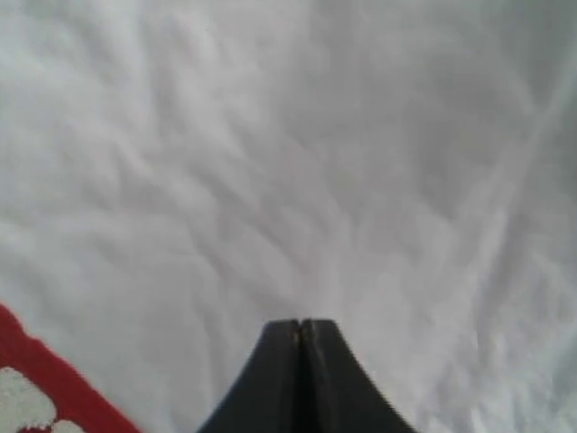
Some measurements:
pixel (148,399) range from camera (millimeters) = 222
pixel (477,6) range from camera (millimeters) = 219
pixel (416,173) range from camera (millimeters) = 225
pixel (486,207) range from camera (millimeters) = 234
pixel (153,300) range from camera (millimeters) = 215
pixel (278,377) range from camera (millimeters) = 93
